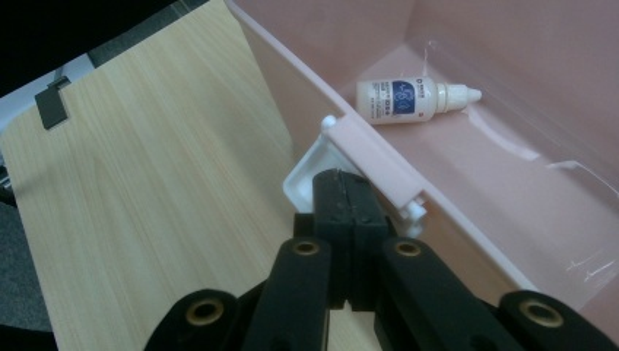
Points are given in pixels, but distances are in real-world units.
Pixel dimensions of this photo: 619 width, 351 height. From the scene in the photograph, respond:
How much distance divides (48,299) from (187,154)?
0.137 meters

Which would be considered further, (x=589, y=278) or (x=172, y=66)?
(x=172, y=66)

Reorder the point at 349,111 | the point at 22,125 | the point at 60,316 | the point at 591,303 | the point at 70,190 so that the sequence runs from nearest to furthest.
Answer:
the point at 349,111
the point at 591,303
the point at 60,316
the point at 70,190
the point at 22,125

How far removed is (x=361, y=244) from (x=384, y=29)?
20.8cm

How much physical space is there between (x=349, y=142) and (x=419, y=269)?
43 mm

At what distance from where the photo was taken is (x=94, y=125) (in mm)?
273

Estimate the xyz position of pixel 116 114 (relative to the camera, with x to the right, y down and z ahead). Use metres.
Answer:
(-0.168, -0.053, 0.275)

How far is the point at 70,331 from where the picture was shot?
21.0cm

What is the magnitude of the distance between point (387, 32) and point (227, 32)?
149 mm

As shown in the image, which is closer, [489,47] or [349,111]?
[349,111]

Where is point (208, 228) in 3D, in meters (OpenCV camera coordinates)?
(-0.071, 0.038, 0.224)

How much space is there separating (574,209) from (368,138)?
182 mm

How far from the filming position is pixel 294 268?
0.063 metres

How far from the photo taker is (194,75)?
280 millimetres

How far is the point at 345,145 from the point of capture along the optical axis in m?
0.093

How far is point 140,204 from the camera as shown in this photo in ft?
0.784

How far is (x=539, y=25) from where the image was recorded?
0.611 ft

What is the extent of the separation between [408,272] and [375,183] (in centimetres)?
3.1

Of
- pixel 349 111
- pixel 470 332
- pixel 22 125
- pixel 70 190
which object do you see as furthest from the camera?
pixel 22 125

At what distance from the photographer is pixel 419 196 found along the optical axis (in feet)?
0.279

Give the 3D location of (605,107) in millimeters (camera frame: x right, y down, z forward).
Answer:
(171, -39, 182)

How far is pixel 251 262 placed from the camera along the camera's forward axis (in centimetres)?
21.1
